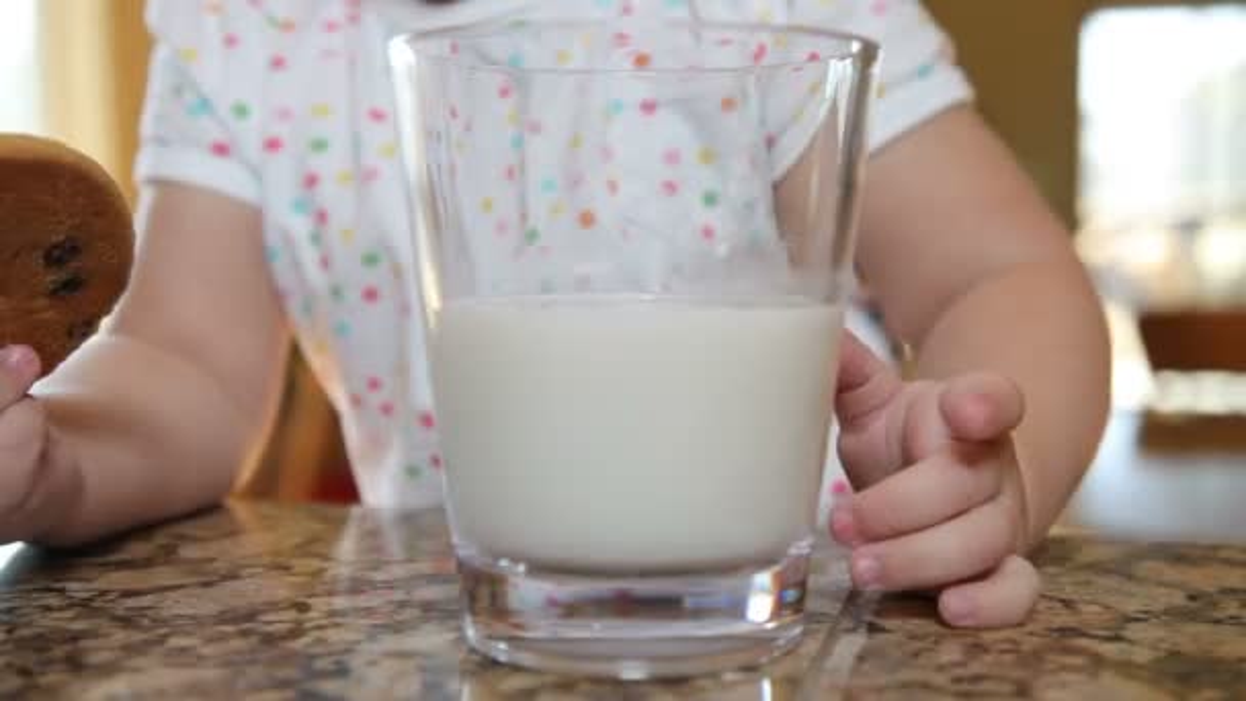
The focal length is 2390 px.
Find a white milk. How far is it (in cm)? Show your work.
Location: (634, 429)
Edges: (441, 429), (826, 429)
Apparent size = 826 - 441 = 385 px
Actual size ≈ 6.7 cm
Depth = focal length · actual size / apparent size = 2390 · 6.7 / 385 = 41.6 cm
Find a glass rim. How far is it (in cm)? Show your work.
Location: (845, 52)
Edges: (390, 44), (878, 48)
Apparent size = √((878 - 390)² + (48 - 44)²) = 488 px
Actual size ≈ 9.0 cm
Depth = focal length · actual size / apparent size = 2390 · 9.0 / 488 = 44.1 cm
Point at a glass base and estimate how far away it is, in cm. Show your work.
Location: (636, 620)
Edges: (464, 620), (800, 615)
Apparent size = √((800 - 464)² + (620 - 615)²) = 336 px
Actual size ≈ 5.9 cm
Depth = focal length · actual size / apparent size = 2390 · 5.9 / 336 = 42.0 cm
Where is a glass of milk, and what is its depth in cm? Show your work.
Location: (636, 326)
Edges: (636, 25), (636, 677)
Apparent size = 677 - 25 = 652 px
Actual size ≈ 11.6 cm
Depth = focal length · actual size / apparent size = 2390 · 11.6 / 652 = 42.5 cm
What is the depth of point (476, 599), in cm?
43.4
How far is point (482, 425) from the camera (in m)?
0.427
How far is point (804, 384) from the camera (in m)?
0.430
